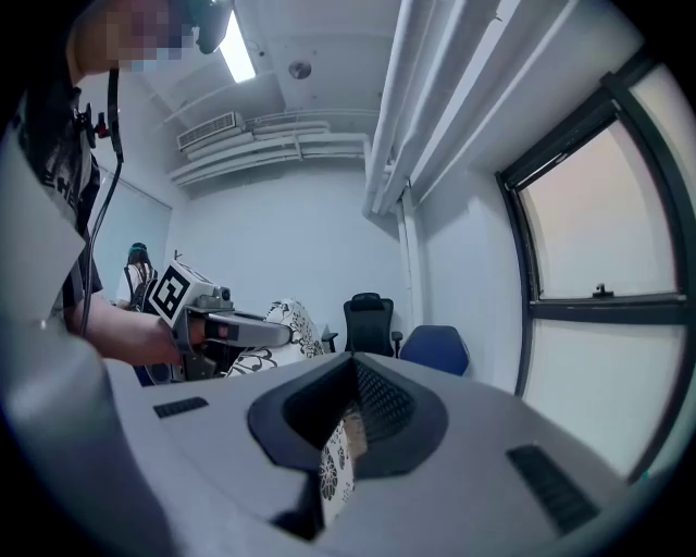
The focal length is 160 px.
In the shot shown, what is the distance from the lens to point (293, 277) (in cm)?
184.4

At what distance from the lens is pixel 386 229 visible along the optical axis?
194.2 centimetres

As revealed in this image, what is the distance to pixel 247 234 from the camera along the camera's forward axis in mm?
1878

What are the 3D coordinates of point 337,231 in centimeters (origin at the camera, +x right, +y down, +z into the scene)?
(-16.6, -52.7, 191.8)

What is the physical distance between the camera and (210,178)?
6.362 feet

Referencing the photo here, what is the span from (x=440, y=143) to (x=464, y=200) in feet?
1.45

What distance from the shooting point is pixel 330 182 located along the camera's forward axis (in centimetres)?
198.3

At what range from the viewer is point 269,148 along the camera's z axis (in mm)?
1611

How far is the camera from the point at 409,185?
4.676ft

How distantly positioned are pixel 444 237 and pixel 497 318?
74.2 cm

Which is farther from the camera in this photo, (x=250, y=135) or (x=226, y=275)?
(x=226, y=275)

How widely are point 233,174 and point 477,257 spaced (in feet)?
10.32

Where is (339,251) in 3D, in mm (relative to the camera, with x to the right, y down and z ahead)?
(-136, -273, 1893)

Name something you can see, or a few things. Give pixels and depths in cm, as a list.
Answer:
- blue chair (435, 351): 94.4 cm

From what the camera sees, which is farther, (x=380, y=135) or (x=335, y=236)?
(x=335, y=236)

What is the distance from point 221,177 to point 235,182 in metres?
0.34

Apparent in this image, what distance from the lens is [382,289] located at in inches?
73.55

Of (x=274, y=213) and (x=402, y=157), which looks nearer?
(x=402, y=157)
